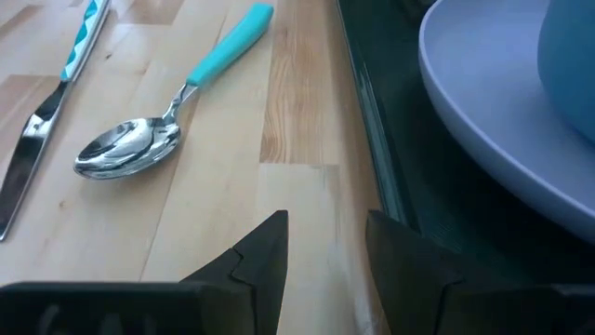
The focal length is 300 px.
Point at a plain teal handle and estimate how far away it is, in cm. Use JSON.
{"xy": [246, 33], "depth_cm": 22.8}
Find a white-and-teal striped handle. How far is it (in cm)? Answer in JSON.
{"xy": [87, 40], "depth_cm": 22.4}
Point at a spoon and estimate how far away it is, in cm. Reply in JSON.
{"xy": [133, 145], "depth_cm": 14.9}
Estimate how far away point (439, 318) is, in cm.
6.0
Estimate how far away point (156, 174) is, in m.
0.159
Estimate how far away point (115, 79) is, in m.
0.208
